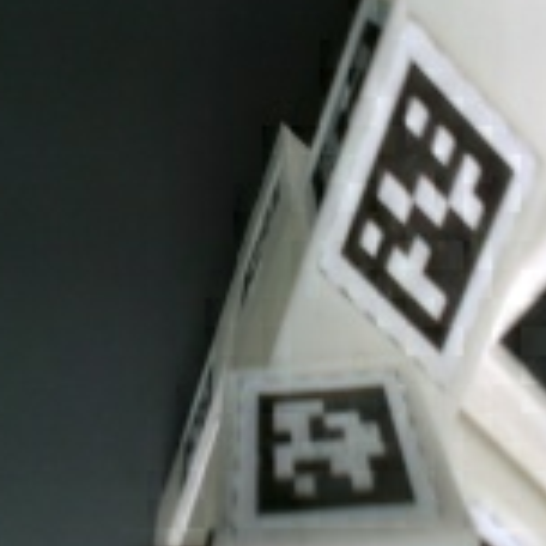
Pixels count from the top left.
what is distance of the spot at (120,19) to the camera

Its depth is about 0.179 m.

What is the depth value of the spot at (152,468)?

Maybe 0.204 m.

Of the large tag at (429,192) and the spot at (80,192), which sits deeper in the scene?

The spot at (80,192) is the farther one.

Range to the spot at (361,332)?

That's 0.127 m.

What is the Euclidean distance between the spot at (120,19) and the large tag at (429,192)?

It's about 0.104 m.

Give me the depth of the spot at (26,299).

About 0.194 m from the camera.

